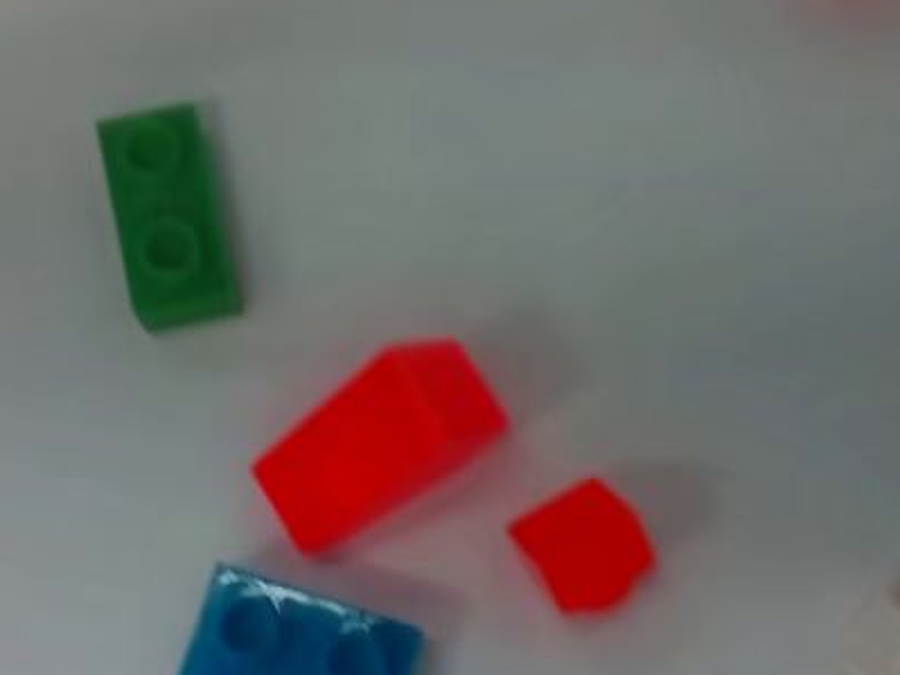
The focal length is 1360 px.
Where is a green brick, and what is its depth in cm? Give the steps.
Location: (181, 283)
Opposite edges: (146, 113), (190, 321)
Size in pixels = sqrt((190 - 146)**2 + (321 - 113)**2) = 213 px
Physical size ~ 3.3 cm
Depth = focal length * physical size / size in pixels = 1360 * 3.3 / 213 = 21.1 cm
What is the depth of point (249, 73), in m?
0.223
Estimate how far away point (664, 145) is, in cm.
21.7
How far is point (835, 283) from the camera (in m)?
0.211
